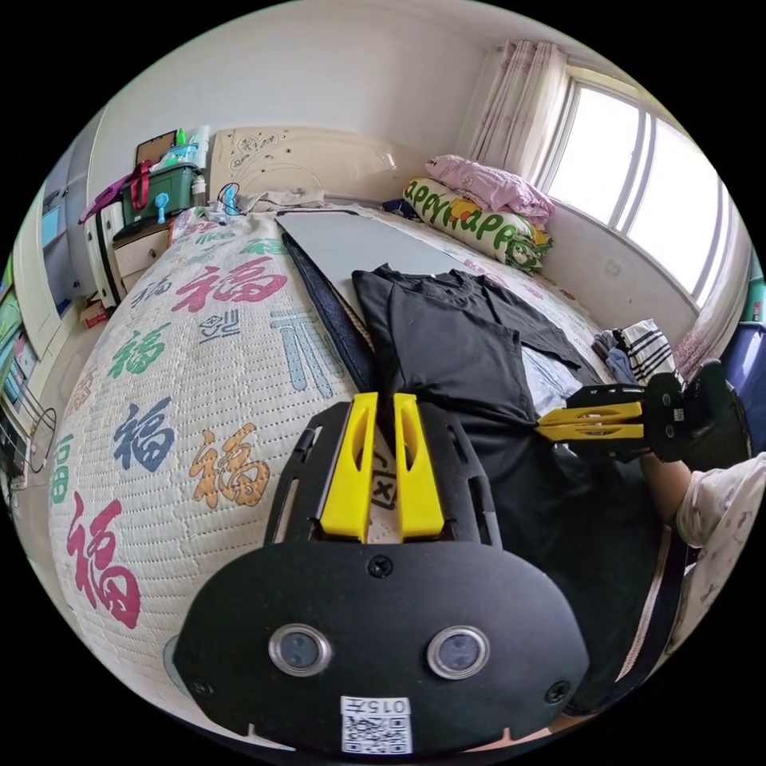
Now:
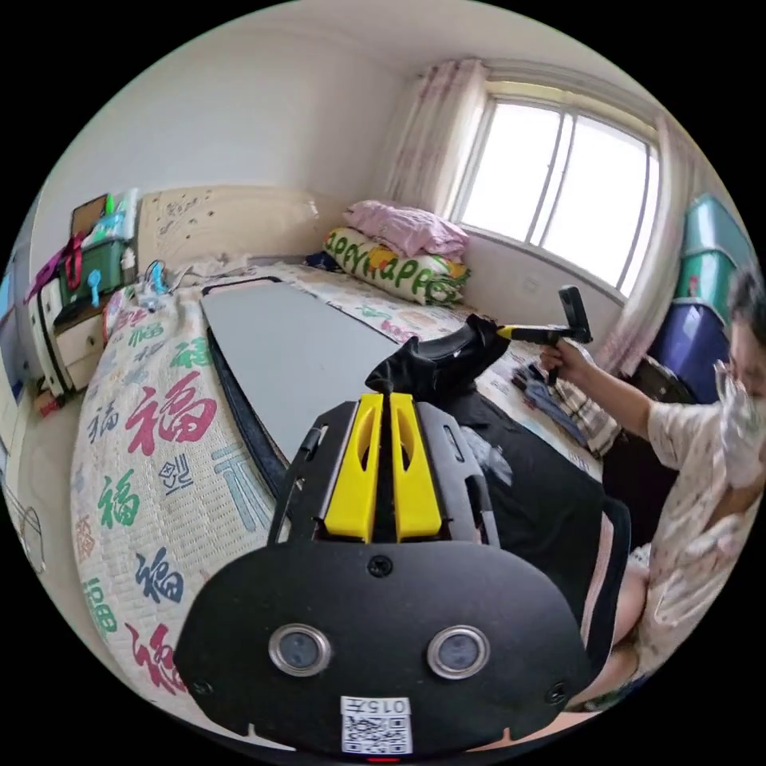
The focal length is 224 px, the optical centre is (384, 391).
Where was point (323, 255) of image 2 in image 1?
[401, 202]
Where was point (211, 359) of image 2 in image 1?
[285, 251]
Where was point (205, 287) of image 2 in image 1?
[280, 211]
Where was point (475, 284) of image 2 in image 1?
[556, 256]
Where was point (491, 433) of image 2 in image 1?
[581, 376]
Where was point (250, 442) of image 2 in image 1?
[321, 306]
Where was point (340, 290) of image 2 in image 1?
[419, 232]
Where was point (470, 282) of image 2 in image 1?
[551, 253]
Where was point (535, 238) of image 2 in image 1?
[619, 223]
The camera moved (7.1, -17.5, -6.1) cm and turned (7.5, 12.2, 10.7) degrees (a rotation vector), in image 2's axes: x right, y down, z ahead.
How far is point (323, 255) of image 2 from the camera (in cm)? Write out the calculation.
In image 1: (401, 202)
Lens distortion: too large to triangulate
Depth by eye ~ 183.4 cm
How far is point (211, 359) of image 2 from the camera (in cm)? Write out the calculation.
In image 1: (285, 251)
Lens distortion: too large to triangulate
Depth by eye ~ 58.8 cm
